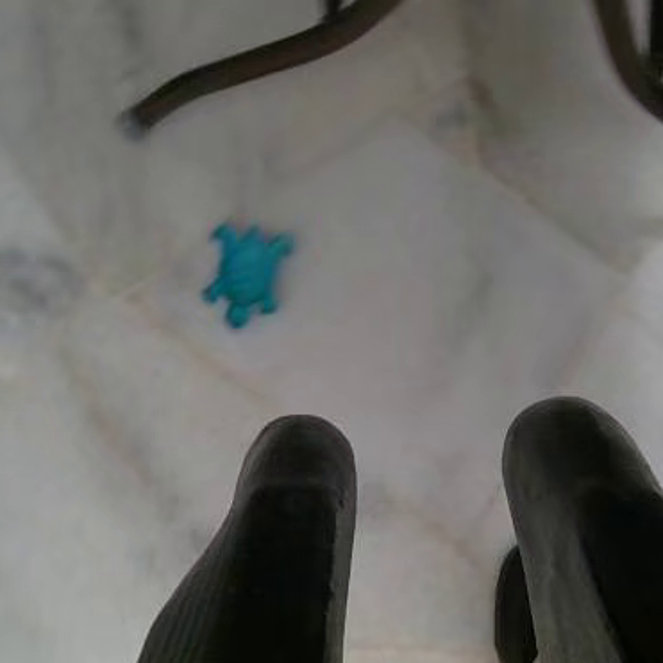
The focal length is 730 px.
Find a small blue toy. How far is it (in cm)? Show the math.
Pixel: (254, 252)
Opposite edges: (231, 325), (256, 228)
Apparent size = sqrt((256 - 231)**2 + (325 - 228)**2) = 100 px
Real size ~ 9.0 cm
Distance from the camera = focal length * real size / apparent size = 730 * 9.0 / 100 = 65.7 cm
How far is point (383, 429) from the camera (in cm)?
65.8
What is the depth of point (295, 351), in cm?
66.2
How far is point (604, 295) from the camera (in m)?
0.672
